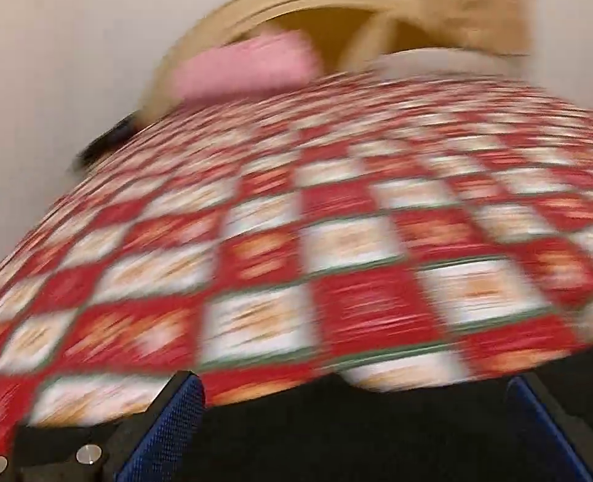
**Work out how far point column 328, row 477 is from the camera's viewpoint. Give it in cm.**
16.7 cm

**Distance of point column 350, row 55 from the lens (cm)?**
159.6 cm

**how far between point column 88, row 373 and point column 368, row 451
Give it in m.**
0.230 m

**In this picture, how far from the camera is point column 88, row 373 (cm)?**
26.7 cm

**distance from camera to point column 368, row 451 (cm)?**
17.6 cm

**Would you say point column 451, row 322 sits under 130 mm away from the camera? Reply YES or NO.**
NO

